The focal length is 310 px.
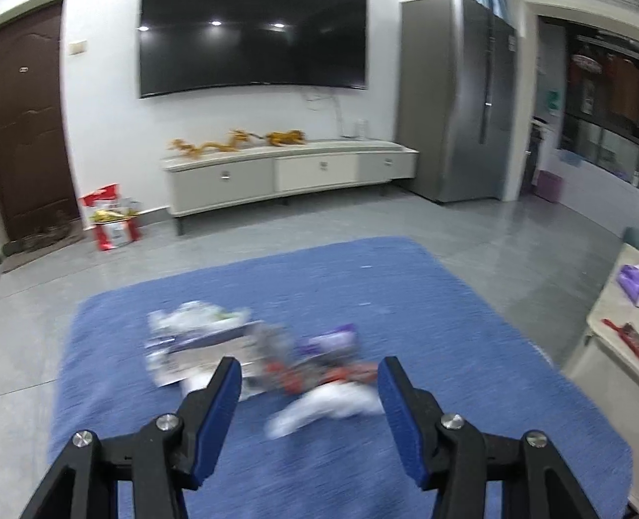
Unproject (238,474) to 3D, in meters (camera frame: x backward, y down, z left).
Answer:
(-0.200, 0.177, 0.067)

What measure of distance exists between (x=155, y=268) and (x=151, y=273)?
4.3 centimetres

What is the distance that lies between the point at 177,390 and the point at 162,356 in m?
0.041

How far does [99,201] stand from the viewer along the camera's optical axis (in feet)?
4.480

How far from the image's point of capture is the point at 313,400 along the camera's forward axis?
0.250 meters

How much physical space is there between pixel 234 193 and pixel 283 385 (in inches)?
62.38

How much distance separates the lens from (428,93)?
6.499 feet

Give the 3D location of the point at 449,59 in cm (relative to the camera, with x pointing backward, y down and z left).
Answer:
(-170.4, -146.3, -94.0)

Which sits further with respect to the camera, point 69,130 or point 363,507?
point 69,130

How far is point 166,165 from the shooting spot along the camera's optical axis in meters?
1.465

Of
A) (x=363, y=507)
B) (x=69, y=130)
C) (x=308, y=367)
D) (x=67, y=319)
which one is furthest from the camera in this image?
(x=69, y=130)

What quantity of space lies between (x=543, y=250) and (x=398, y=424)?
227.5 centimetres

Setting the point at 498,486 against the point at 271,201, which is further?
the point at 271,201

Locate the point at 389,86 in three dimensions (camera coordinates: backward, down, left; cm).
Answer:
(-218.2, -143.2, -57.8)

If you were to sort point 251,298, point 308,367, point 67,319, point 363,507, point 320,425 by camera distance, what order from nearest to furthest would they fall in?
point 363,507, point 320,425, point 308,367, point 251,298, point 67,319

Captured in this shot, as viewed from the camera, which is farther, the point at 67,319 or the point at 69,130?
the point at 69,130

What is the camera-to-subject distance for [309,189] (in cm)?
195.2

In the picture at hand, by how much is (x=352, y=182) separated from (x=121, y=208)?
151.8 cm

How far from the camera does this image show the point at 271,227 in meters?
1.736

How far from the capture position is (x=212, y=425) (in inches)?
2.98

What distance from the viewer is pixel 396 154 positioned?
2172 mm

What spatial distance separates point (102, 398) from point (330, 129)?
221.3 centimetres

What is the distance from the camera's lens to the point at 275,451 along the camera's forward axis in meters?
0.223
